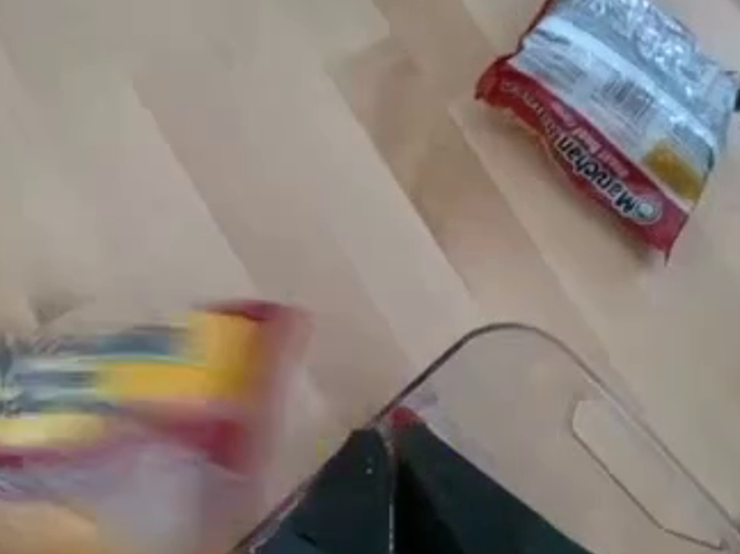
the red-white Maruchan packet at (608, 81) grip opening:
11.7 centimeters
the red-white Maruchan packet at (608, 81) observed depth:
36.3 centimeters
